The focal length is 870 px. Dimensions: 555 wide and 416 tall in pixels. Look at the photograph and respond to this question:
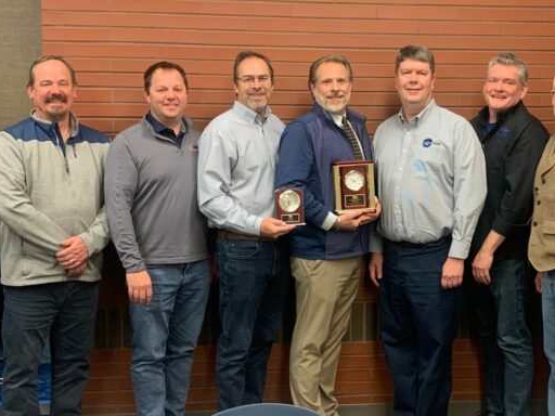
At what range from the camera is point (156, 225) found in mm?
4257

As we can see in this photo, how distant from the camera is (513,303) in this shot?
4.32m

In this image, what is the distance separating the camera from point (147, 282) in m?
4.19

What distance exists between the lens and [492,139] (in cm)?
436

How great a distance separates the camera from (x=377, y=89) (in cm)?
480

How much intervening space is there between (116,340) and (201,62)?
1.60m

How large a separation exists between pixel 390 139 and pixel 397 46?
67 cm

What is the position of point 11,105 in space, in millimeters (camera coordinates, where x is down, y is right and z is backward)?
(-622, -1603, -5487)

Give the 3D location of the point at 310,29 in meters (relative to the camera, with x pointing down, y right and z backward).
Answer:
(-0.98, 0.18, -4.76)

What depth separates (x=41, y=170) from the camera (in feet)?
13.6

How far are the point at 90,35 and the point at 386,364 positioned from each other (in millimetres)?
2449

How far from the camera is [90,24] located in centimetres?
469

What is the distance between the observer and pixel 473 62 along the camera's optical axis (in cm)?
479

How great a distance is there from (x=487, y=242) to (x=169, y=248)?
156cm

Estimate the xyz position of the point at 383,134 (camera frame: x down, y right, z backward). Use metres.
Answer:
(-0.38, 0.55, -4.48)

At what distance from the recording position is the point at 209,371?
4.97 m

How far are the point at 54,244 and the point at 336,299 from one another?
1.37 m

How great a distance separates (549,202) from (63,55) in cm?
261
